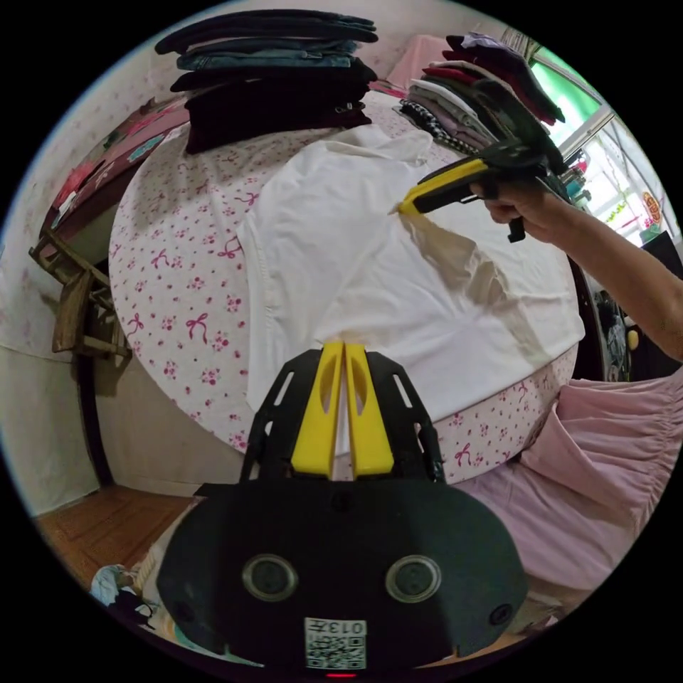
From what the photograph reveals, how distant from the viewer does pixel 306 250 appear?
234 millimetres

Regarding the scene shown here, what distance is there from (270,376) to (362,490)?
0.575 feet

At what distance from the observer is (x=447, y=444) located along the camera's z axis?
230 mm

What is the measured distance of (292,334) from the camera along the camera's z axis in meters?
0.214

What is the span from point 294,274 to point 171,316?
168 mm

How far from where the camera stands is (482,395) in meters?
0.252

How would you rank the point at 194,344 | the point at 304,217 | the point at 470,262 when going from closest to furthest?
the point at 194,344 < the point at 304,217 < the point at 470,262

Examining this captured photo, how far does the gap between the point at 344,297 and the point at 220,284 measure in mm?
155

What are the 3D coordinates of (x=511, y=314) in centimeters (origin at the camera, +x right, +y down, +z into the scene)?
(31.7, -6.1, 29.6)

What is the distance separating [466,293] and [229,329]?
33.9 cm

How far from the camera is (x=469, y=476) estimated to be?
8.99 inches

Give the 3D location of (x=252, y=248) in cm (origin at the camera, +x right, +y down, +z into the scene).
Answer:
(-11.5, -12.3, 22.1)

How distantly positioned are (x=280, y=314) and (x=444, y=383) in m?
0.222

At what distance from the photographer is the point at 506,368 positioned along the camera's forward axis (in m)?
0.271

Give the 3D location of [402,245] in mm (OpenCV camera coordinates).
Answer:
(87, -148, 266)

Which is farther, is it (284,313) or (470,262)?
(470,262)

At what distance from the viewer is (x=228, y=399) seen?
0.193 meters

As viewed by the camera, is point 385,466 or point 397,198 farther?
point 397,198

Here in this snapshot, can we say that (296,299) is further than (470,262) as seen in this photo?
No

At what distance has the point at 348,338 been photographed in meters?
0.228

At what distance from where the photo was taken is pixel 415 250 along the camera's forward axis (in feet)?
0.884

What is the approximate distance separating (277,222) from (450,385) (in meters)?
0.322

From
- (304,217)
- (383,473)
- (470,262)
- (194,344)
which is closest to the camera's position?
(383,473)
